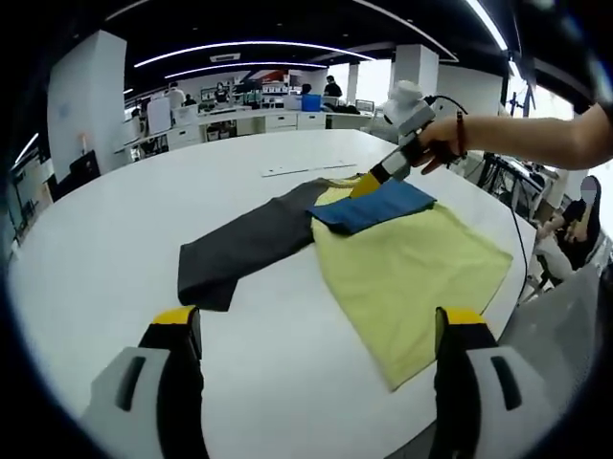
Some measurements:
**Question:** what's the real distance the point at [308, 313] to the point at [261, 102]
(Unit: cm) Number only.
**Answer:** 587.8

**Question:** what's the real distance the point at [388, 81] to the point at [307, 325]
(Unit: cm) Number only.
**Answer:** 609.6

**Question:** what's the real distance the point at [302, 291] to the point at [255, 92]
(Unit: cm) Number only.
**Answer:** 607.1

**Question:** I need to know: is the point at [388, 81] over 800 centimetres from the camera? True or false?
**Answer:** false

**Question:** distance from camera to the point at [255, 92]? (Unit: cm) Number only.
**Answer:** 464.2

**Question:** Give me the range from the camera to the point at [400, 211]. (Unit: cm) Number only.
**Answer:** 37.6

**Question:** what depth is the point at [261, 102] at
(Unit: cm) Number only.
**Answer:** 472.3

